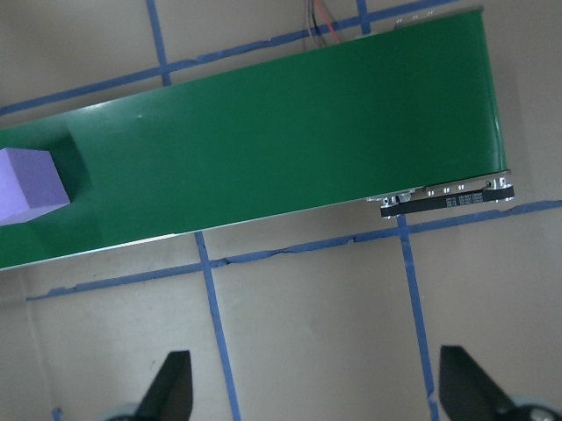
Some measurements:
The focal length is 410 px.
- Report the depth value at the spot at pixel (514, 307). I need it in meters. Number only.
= 0.440
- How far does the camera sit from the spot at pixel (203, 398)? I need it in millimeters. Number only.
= 497
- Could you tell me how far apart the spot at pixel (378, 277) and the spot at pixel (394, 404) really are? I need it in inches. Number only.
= 5.9
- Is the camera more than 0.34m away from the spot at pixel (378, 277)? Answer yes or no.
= yes
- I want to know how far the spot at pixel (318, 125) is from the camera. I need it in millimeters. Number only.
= 381
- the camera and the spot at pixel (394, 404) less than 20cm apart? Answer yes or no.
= no
